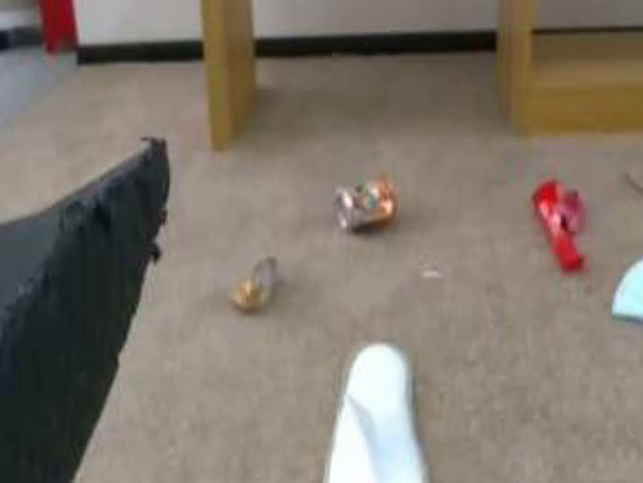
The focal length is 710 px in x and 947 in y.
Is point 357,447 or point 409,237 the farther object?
point 409,237

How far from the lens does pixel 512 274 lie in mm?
1064

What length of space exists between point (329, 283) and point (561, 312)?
0.353m

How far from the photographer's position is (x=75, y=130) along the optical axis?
5.684 ft

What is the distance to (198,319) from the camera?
1.051 meters

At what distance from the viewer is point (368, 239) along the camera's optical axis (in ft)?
3.914

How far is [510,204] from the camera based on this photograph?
125.6 cm

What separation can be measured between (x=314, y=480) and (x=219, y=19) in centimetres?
93.8

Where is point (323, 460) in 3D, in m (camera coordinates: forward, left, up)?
(0.804, -0.006, -0.182)

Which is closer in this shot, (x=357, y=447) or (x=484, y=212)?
(x=357, y=447)

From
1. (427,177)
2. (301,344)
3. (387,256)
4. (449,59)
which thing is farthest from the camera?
(449,59)

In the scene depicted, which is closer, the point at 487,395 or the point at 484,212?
the point at 487,395

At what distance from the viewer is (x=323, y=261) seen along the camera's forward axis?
1.145 m

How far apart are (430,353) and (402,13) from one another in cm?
127.2

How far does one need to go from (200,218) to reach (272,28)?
91.5 cm

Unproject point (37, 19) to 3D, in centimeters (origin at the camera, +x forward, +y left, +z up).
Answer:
(237.3, 92.6, 55.3)

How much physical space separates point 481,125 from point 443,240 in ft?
1.536

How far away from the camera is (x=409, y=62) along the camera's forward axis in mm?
1983

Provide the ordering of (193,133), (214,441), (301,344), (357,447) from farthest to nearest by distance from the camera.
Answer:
(193,133)
(301,344)
(214,441)
(357,447)

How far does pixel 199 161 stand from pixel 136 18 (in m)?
0.769

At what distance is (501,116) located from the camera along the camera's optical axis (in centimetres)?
160.4

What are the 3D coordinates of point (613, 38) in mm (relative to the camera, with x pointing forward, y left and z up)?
(1702, -755, 393)

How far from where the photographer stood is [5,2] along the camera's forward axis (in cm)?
233.8
